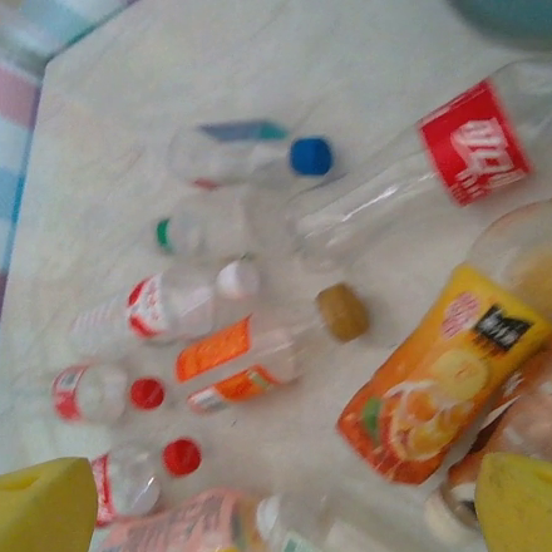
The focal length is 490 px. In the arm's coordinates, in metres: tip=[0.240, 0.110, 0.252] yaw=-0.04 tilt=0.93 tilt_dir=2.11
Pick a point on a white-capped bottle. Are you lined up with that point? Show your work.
White-capped bottle: at (186, 300)
Going straight down, the gripper lands at: (535, 447)
Gap right in the image ≈ -0.244 m
Gap up in the image ≈ 0.119 m
Image right, in the arm's axes = (cos(yaw), sin(yaw)) = (cos(-0.04), sin(-0.04)) = (0.999, -0.040)
Image up, in the arm's axes = (-sin(yaw), cos(yaw)) = (0.040, 0.999)
Move = gap right × image right + gap up × image up = -0.244 × (0.999, -0.040) + 0.119 × (0.040, 0.999) = (-0.239, 0.129) m
New position = tip + move = (0.240, 0.110) + (-0.239, 0.129) = (0.001, 0.239) m
Distance to move = √((-0.239)² + 0.129²) = 0.272 m
Lined up (within 0.02 m)? 0.272 ≥ 0.02, so no
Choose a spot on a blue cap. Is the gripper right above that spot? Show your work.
Blue cap: at (311, 154)
Going straight down, the gripper lands at: (535, 447)
Gap right in the image ≈ -0.118 m
Gap up in the image ≈ 0.214 m
Image right, in the arm's axes = (cos(yaw), sin(yaw)) = (cos(-0.04), sin(-0.04)) = (0.999, -0.040)
Image up, in the arm's axes = (-sin(yaw), cos(yaw)) = (0.040, 0.999)
Move = gap right × image right + gap up × image up = -0.118 × (0.999, -0.040) + 0.214 × (0.040, 0.999) = (-0.109, 0.219) m
New position = tip + move = (0.240, 0.110) + (-0.109, 0.219) = (0.131, 0.329) m
Distance to move = √((-0.109)² + 0.219²) = 0.245 m
Lined up (within 0.02 m)? 0.245 ≥ 0.02, so no
